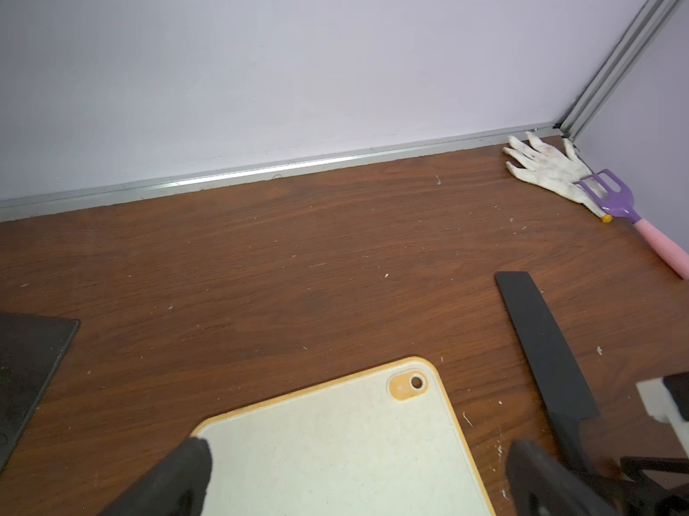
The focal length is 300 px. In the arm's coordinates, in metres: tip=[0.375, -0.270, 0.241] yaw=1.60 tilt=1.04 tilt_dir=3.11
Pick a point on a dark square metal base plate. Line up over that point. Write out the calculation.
Dark square metal base plate: at (23, 343)
Going straight down, the gripper lands at: (334, 461)
Error right in the image ~ -0.320 m
Error up in the image ~ 0.097 m
Image right, in the arm's axes = (cos(yaw), sin(yaw)) = (cos(1.60), sin(1.60)) = (-0.029, 1.000)
Image up, in the arm's axes = (-sin(yaw), cos(yaw)) = (-1.000, -0.029)
Move = error right * image right + error up * image up = -0.320 * (-0.029, 1.000) + 0.097 * (-1.000, -0.029) = (-0.088, -0.323) m
New position = tip + move = (0.375, -0.270) + (-0.088, -0.323) = (0.287, -0.593) m
Length of the move = sqrt((-0.088)**2 + (-0.323)**2) = 0.335 m
Lined up to begin with (within 0.02 m)? 0.335 >= 0.02, so no
